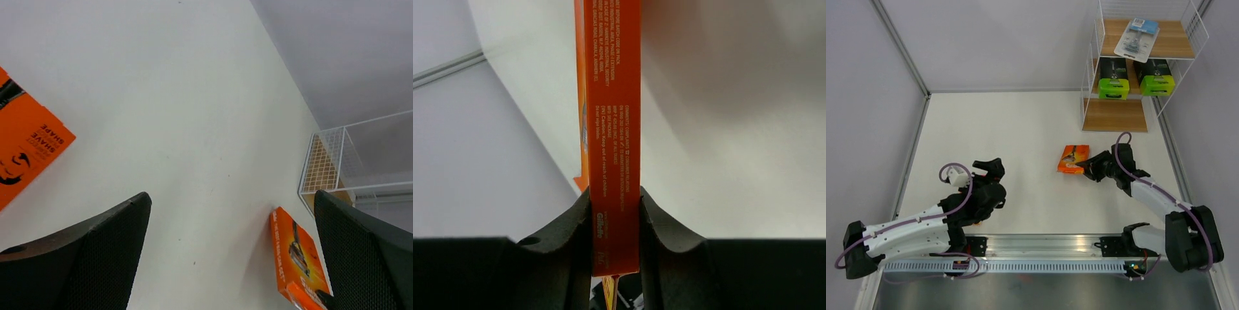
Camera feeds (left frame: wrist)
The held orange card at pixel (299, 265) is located 288 mm from the end effector's fingertips.
